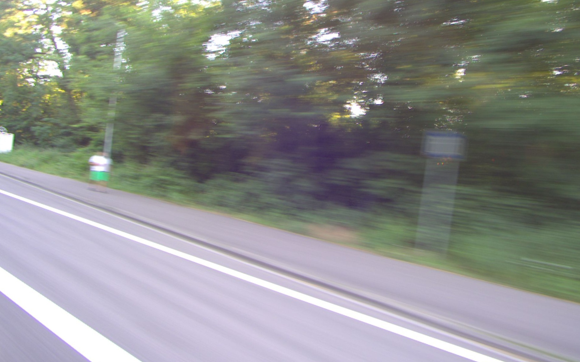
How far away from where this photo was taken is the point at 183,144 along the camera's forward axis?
1537cm

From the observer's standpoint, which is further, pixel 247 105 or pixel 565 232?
pixel 247 105

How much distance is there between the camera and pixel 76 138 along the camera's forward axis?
1271 inches

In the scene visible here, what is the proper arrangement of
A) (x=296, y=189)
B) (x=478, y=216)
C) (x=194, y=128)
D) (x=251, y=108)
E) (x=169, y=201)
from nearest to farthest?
1. (x=478, y=216)
2. (x=251, y=108)
3. (x=296, y=189)
4. (x=169, y=201)
5. (x=194, y=128)

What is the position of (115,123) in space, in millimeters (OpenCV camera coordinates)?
(-10137, -3191, 19068)

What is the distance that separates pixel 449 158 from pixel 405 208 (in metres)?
1.94

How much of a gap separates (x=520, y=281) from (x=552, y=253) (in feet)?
2.80

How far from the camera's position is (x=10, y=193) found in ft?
36.7

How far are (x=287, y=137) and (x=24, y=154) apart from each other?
25.2 m

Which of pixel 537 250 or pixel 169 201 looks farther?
pixel 169 201

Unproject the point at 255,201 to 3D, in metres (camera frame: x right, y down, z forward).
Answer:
(-1.27, 0.75, 12.04)

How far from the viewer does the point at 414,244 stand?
28.6ft

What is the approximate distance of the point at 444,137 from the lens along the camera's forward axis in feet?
25.4

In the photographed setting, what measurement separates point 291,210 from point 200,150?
731 centimetres

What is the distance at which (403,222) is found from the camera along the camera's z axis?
9314 millimetres

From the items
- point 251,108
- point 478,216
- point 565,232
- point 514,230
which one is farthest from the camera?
point 251,108

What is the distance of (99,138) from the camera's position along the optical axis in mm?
26345

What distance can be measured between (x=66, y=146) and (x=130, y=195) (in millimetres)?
18341

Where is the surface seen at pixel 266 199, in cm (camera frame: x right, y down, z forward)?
(-78, 61, 1076)

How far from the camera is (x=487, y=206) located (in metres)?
8.20

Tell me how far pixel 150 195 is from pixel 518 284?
13.4m

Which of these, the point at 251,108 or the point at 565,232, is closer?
the point at 565,232

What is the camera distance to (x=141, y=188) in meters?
16.0
